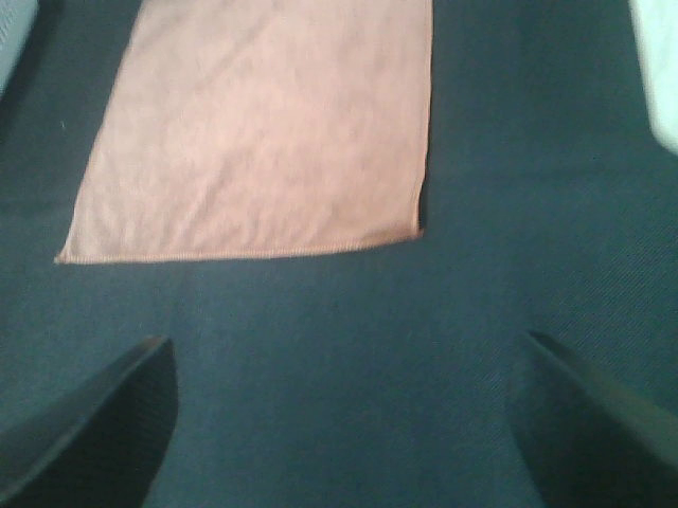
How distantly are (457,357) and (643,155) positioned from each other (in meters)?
0.192

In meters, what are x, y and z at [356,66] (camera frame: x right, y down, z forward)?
(0.016, -0.153, 0.479)

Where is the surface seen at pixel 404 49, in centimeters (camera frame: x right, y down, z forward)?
(5.8, -16.6, 47.2)

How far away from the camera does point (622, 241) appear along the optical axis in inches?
13.87

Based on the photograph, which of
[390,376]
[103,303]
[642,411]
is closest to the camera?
[642,411]

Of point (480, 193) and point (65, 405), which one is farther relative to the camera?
point (480, 193)

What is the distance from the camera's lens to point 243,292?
419 millimetres

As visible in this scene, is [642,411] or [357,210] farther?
[357,210]

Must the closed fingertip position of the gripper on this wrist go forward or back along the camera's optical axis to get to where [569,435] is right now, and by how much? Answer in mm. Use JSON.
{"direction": "back", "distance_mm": 26}

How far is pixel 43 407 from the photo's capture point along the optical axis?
0.431 m

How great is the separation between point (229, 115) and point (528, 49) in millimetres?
267

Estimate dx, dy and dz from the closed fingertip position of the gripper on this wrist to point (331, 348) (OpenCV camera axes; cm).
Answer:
(-0.6, 5.0, 25.9)

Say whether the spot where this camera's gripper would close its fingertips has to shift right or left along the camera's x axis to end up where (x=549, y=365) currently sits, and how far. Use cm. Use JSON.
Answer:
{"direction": "right", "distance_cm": 3.9}

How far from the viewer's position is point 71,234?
495mm

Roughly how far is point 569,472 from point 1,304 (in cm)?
52.5

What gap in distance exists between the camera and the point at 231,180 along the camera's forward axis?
1.528 feet

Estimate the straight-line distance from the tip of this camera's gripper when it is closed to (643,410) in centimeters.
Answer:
6.0

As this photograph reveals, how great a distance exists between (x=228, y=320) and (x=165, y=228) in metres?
0.111

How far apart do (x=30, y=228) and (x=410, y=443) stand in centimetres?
40.9

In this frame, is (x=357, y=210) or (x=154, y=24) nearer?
(x=357, y=210)

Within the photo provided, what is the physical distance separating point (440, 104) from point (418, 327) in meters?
0.188

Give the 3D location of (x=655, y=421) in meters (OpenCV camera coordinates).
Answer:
(0.047, 0.028, 0.080)

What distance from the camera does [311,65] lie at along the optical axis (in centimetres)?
49.4

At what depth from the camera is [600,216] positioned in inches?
14.30

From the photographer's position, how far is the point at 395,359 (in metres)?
0.363

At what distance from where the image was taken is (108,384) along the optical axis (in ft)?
0.304

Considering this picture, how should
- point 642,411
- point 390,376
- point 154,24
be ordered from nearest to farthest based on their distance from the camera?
point 642,411 < point 390,376 < point 154,24
